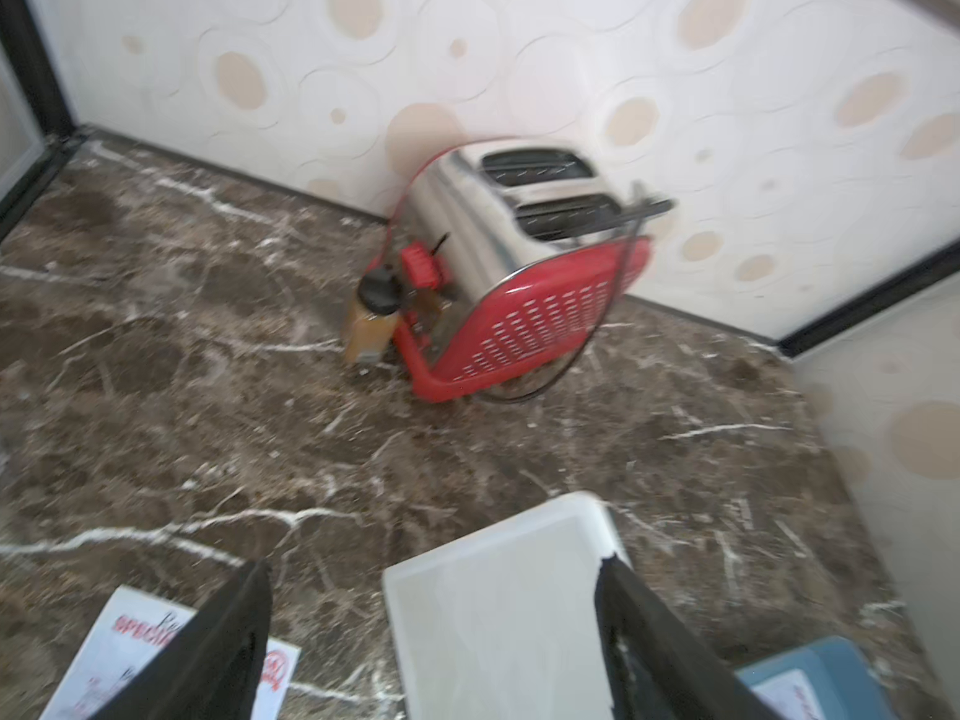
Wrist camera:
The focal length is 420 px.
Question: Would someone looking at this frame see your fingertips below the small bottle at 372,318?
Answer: Yes

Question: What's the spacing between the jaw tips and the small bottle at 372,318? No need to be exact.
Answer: Roughly 307 mm

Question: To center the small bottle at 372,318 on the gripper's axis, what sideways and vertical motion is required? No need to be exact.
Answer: 55 mm left, 65 mm down

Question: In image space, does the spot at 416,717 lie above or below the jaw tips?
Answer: Below

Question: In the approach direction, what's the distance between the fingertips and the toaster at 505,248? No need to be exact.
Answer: Roughly 280 mm

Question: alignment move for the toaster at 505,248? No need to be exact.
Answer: 61 mm right, 1 mm up

